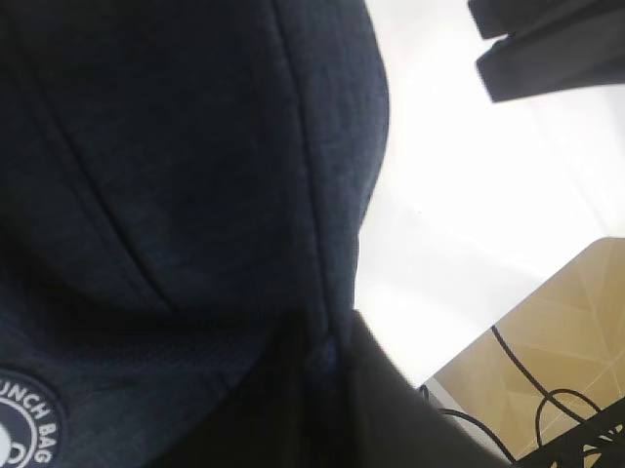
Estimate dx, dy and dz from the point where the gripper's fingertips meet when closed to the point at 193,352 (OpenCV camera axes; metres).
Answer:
(-0.040, 0.011, 0.031)

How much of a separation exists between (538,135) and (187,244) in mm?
326

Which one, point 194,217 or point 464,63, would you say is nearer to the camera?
point 194,217

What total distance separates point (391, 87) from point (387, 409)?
277mm

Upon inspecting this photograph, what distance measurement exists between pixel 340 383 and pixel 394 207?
253 millimetres

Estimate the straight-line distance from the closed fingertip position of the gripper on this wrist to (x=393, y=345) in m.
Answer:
0.23

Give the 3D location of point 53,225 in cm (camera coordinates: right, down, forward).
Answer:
(-7.9, 0.2, 14.8)

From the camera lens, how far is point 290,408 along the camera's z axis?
0.08m

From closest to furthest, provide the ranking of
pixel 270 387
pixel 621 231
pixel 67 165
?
pixel 270 387, pixel 67 165, pixel 621 231

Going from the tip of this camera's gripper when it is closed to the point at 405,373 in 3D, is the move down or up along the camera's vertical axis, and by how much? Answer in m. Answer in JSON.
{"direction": "down", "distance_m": 0.080}

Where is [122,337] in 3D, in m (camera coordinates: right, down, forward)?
(-0.060, 0.038, 0.152)

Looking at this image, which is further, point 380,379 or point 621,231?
point 621,231

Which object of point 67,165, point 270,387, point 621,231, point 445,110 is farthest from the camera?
point 621,231

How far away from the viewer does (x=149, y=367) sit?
152 millimetres

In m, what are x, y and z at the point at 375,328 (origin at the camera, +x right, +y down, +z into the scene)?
(0.043, 0.076, 0.332)

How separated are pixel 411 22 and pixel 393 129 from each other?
0.07 meters

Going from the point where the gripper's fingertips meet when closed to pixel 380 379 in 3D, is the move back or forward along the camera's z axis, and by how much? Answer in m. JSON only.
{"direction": "back", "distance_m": 0.035}

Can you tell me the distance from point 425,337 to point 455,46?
0.21 m

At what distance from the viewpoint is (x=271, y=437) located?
6.7 cm

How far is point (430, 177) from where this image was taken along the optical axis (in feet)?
1.12

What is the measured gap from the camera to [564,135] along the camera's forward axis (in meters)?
0.39

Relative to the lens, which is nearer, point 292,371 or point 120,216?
point 292,371

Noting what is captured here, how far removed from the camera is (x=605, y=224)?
0.42m

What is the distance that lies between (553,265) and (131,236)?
0.36 metres

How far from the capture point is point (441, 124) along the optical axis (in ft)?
1.12

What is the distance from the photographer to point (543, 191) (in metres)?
0.39

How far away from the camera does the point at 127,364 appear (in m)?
0.15
